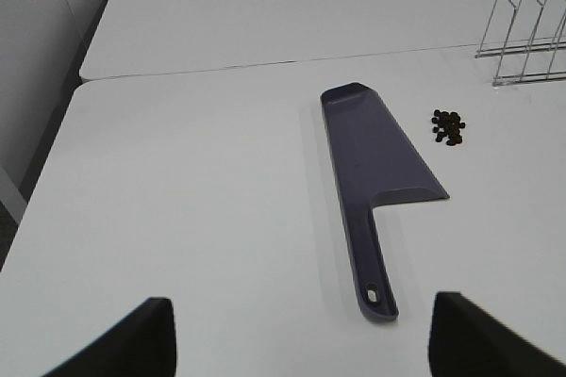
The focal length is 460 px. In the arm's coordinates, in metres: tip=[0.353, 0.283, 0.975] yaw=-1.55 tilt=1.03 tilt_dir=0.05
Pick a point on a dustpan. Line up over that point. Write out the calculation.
Dustpan: pixel (373, 160)
Going straight down, the gripper lands: below the image
Gap right in the image ≈ 0.077 m
Gap up in the image ≈ 0.313 m
Image right, in the arm's axes = (cos(yaw), sin(yaw)) = (cos(-1.55), sin(-1.55)) = (0.021, -1.000)
Image up, in the arm's axes = (-sin(yaw), cos(yaw)) = (1.000, 0.021)
Move = gap right · image right + gap up · image up = 0.077 · (0.021, -1.000) + 0.313 · (1.000, 0.021) = (0.315, -0.070) m
Goal = tip + move = (0.353, 0.283) + (0.315, -0.070) = (0.668, 0.213) m
Length of the move = √(0.315² + (-0.070)²) = 0.323 m
Lined up before moving (within 0.02 m)? 0.323 ≥ 0.02, so no
